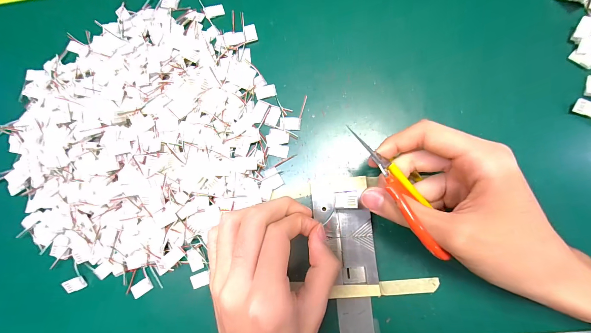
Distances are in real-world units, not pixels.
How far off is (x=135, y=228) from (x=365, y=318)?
0.722 ft

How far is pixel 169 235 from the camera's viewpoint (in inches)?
9.30

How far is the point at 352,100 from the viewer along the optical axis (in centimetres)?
25.1

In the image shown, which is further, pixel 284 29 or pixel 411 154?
pixel 284 29

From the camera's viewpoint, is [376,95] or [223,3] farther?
[223,3]

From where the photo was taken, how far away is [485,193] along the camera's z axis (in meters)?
0.155

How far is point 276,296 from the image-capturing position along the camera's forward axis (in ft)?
0.485

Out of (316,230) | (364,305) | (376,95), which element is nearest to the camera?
(316,230)

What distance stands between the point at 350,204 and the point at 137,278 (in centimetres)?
20.8

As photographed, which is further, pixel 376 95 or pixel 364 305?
pixel 376 95

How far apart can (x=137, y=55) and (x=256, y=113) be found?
0.134 meters

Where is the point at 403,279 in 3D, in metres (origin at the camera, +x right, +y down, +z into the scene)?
(0.094, 0.098, 0.225)

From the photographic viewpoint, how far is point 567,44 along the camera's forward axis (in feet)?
0.782

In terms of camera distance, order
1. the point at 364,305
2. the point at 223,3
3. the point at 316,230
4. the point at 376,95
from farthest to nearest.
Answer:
the point at 223,3 > the point at 376,95 > the point at 364,305 > the point at 316,230

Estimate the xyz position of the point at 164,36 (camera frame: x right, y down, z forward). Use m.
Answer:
(-0.131, -0.130, 0.261)

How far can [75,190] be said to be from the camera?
23.7 cm

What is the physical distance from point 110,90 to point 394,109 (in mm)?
268

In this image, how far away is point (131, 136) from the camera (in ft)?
0.777

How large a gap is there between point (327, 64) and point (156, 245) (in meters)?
0.235

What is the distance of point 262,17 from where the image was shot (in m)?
0.272

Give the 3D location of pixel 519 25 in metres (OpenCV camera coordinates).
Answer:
(0.216, -0.136, 0.250)

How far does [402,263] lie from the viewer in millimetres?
228

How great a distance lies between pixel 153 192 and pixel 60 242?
0.377 ft
